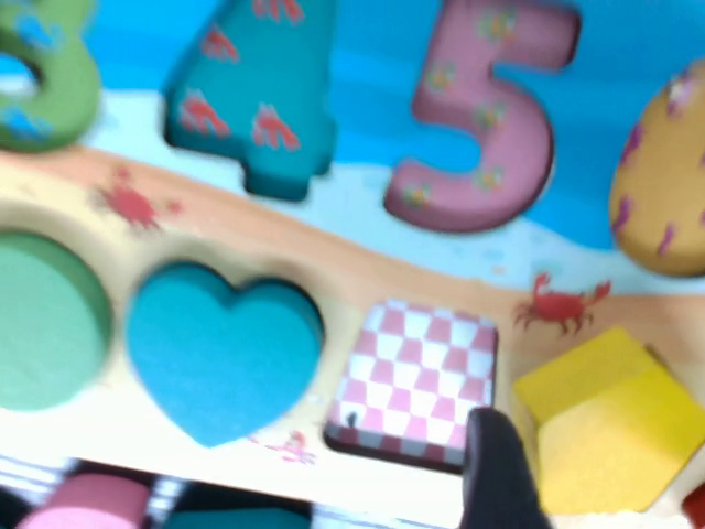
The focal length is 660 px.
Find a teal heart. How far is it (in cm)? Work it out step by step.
Position in the image: (224, 357)
Opposite edges: (128, 341), (312, 376)
Size in the image = √((312 − 128)² + (376 − 341)²) = 187 px
Actual size ≈ 3.2 cm
Depth = focal length × actual size / size in the image = 660 × 3.2 / 187 = 11.3 cm
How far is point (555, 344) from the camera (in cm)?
12.0
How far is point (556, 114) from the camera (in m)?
0.106
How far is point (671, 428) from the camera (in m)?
0.116
